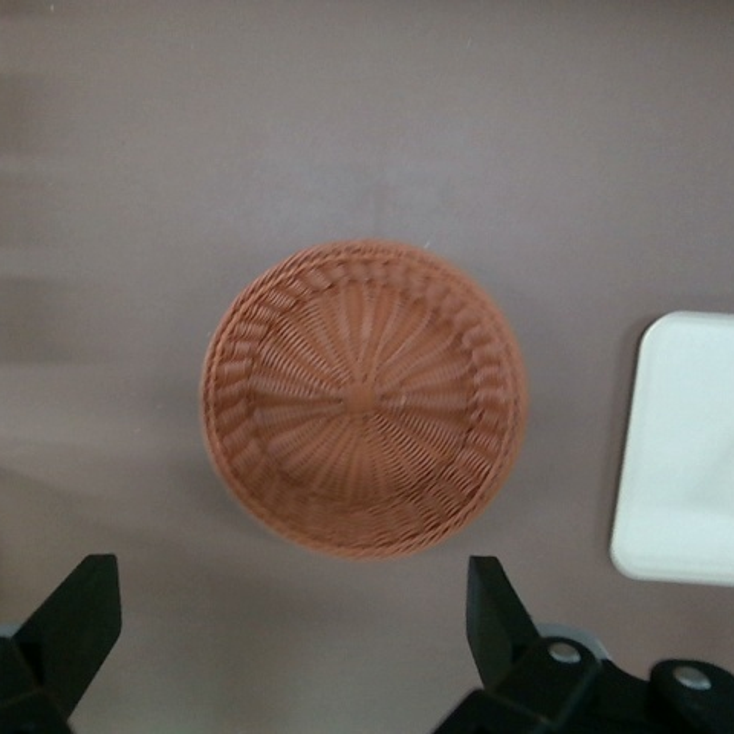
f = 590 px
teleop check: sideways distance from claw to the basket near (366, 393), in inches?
1.5 in right
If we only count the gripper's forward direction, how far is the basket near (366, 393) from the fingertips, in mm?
about 413 mm
